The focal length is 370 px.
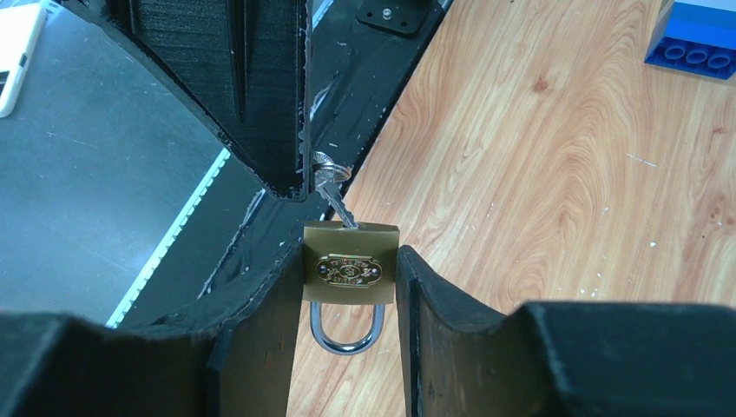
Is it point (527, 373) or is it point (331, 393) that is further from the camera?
point (331, 393)

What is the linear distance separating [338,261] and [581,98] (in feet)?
1.031

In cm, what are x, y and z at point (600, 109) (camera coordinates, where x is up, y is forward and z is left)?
(8.5, 32.5, -20.8)

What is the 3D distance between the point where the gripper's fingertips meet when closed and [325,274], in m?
0.043

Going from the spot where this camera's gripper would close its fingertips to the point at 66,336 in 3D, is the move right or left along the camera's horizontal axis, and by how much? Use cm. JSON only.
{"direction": "left", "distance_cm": 2.1}

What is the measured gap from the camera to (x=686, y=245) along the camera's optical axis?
276 mm

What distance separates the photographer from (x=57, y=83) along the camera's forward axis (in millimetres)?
439

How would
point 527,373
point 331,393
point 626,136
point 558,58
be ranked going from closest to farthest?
point 527,373
point 331,393
point 626,136
point 558,58

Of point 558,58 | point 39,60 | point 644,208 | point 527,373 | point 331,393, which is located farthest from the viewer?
point 39,60

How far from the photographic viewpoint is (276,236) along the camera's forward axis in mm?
329

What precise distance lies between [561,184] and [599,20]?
181 mm

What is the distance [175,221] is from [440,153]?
25.3 cm

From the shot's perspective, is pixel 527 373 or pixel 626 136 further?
pixel 626 136

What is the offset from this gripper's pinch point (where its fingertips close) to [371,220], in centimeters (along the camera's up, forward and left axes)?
(0.6, 17.2, -1.2)

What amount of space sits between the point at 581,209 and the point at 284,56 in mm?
272

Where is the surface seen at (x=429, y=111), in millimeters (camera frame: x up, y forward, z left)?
(89, 350, -61)

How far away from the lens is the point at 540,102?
33.6 centimetres

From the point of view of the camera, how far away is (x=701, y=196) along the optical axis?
0.286m

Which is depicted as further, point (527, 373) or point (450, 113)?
point (450, 113)

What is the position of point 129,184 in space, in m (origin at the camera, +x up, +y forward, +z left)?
(0.022, 0.372, 0.236)

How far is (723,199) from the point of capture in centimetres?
28.3

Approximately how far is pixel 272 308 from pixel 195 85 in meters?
0.079

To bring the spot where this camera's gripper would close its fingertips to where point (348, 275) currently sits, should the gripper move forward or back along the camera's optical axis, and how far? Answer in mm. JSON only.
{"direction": "back", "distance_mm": 43}

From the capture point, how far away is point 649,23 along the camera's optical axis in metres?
0.346

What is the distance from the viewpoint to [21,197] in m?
0.389

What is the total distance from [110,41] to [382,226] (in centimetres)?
48.7

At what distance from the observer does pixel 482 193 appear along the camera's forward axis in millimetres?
314
